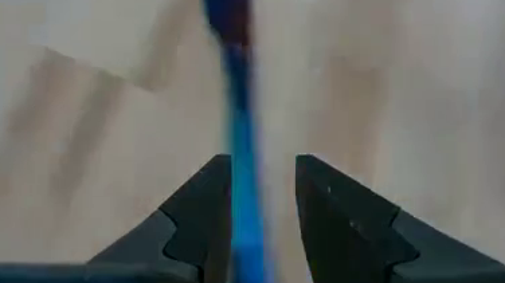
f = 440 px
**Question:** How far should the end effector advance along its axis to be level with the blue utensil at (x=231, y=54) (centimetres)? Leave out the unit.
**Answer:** 9.2

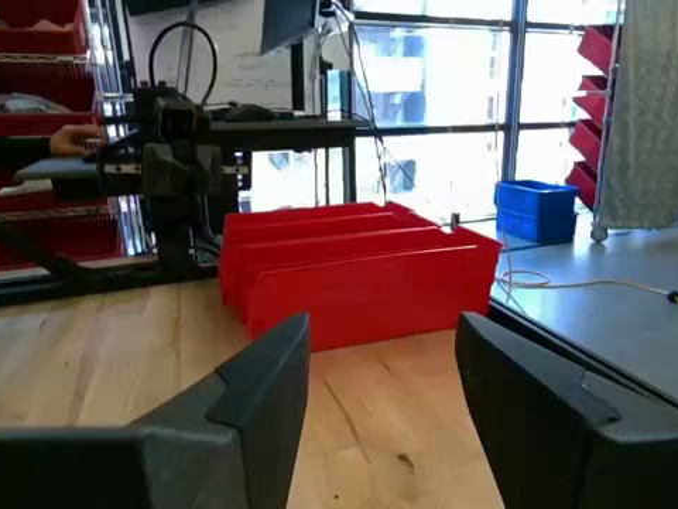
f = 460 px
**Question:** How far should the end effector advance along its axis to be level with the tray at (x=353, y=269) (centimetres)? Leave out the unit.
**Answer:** 32.0

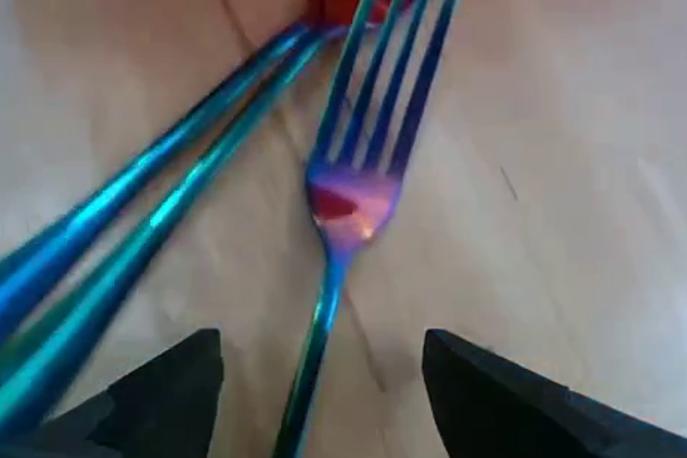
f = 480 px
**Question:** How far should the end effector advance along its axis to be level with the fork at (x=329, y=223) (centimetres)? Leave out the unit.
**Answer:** 1.0

